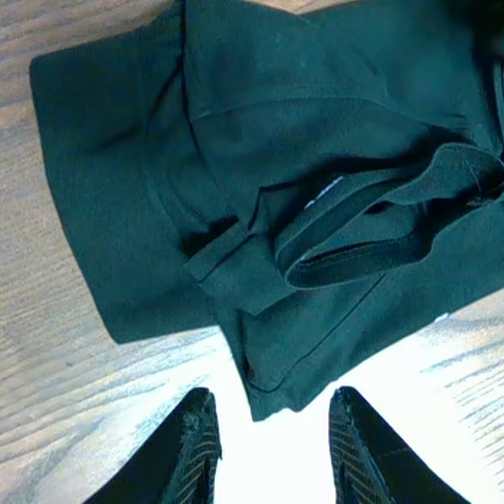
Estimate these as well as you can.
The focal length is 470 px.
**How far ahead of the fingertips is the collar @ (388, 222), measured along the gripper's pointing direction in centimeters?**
about 19.0 cm

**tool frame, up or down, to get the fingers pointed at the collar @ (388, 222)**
down

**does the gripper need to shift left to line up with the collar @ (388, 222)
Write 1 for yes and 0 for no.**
0

